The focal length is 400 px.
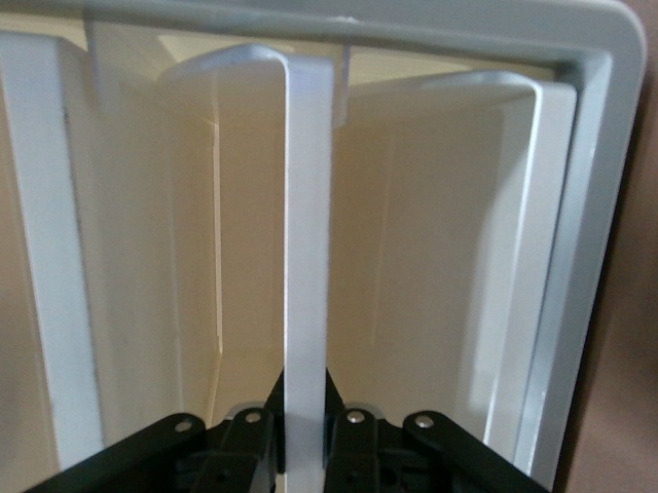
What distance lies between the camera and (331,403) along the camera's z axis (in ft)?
0.386

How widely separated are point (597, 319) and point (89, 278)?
152 millimetres

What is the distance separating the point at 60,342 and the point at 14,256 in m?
0.112

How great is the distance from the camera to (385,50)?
0.363 feet

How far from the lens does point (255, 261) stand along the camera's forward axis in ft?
1.286

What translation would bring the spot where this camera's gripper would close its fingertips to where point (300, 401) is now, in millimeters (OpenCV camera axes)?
(2, -20, -54)

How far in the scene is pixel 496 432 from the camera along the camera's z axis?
0.136 m

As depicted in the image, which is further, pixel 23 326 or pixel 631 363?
pixel 23 326

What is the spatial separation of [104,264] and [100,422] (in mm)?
46

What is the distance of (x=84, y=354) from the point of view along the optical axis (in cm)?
10.8

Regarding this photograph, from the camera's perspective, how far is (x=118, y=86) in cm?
12.2

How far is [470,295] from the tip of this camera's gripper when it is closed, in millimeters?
83

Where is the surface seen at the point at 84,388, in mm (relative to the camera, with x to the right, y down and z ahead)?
(-69, 39, 111)

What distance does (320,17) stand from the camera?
3.68 inches

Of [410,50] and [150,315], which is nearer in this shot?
[410,50]

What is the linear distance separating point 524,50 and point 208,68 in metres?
0.086

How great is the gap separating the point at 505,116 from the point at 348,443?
0.376 feet

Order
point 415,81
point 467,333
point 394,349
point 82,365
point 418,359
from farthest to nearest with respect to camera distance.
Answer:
1. point 394,349
2. point 418,359
3. point 467,333
4. point 415,81
5. point 82,365

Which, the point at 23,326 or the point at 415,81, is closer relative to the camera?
the point at 415,81

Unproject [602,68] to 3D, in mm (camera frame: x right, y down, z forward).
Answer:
(72, -49, 105)

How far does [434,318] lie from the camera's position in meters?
0.227

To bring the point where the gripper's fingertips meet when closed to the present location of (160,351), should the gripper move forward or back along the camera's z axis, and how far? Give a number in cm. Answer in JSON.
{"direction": "forward", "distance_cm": 2.4}

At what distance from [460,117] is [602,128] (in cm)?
7.9

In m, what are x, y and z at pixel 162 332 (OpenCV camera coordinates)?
(-0.083, 0.040, 0.194)

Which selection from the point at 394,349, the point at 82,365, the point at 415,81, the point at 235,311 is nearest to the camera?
the point at 82,365

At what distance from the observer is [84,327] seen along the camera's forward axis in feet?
0.348

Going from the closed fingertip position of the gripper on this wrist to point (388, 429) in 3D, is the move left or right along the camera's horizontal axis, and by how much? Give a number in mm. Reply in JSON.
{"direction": "right", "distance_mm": 27}
